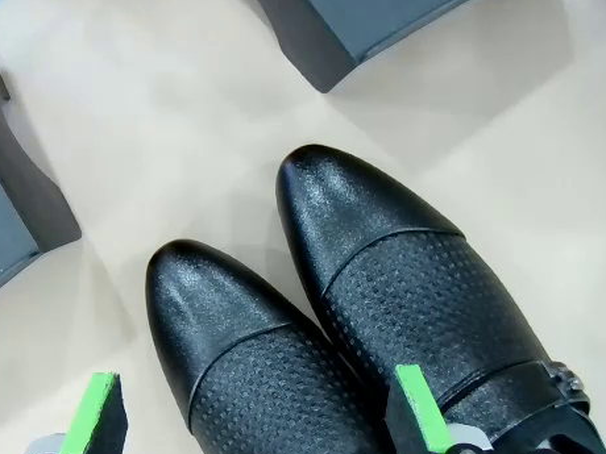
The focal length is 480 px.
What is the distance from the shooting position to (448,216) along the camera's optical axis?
10.23 inches

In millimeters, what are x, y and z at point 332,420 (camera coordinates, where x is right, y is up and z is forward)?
(13, -76, 177)

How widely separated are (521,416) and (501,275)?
0.372ft

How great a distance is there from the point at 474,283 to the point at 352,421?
82 mm

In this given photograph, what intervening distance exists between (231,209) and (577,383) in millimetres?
195

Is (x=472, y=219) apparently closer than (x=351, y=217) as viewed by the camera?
No

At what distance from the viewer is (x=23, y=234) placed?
196 mm

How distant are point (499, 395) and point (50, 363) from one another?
0.786ft

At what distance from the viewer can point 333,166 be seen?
227 millimetres

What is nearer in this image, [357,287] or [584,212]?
[357,287]

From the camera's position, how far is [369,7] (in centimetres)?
21.2

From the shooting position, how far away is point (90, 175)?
26.7 cm

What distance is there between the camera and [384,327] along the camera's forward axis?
7.61 inches

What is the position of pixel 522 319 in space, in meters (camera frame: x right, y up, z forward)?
(0.101, -0.041, 0.201)

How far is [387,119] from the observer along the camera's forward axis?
0.27 meters

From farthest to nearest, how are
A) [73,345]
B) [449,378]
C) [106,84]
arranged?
[106,84]
[73,345]
[449,378]

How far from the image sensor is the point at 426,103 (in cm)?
27.2

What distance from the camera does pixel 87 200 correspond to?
0.866 ft

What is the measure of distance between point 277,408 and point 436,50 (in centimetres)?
22.6

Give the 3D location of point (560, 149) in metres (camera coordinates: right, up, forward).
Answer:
(0.161, 0.049, 0.266)

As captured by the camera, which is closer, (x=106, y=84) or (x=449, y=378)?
(x=449, y=378)

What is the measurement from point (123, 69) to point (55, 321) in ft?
0.54

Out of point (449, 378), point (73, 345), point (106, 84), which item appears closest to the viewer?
point (449, 378)
